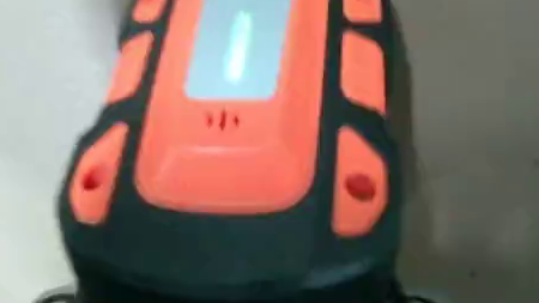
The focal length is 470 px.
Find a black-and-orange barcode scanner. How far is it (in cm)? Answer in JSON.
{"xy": [231, 198], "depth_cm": 8.2}
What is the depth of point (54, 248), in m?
0.207
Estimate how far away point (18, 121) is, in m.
0.176
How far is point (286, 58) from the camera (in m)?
0.097
